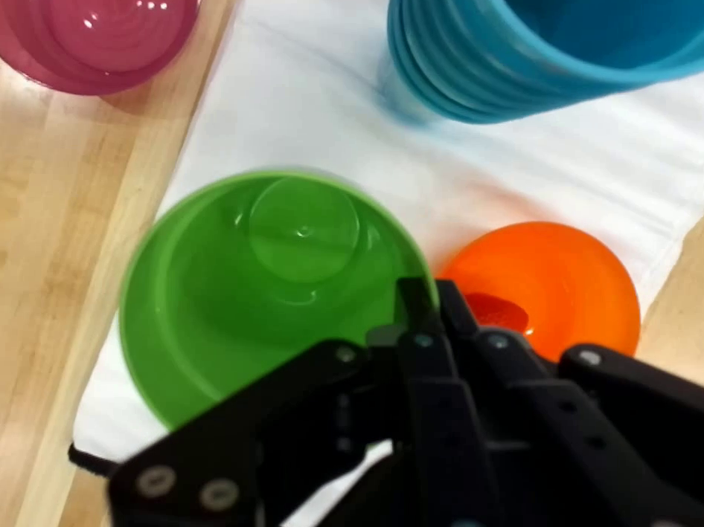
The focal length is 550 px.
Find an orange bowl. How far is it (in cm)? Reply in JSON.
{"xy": [577, 282], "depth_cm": 32.6}
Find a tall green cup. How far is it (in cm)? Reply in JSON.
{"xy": [206, 289], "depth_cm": 21.4}
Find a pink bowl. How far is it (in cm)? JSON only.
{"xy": [88, 36], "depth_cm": 32.1}
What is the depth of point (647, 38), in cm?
14.1
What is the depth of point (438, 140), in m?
0.33
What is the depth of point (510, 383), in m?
0.11
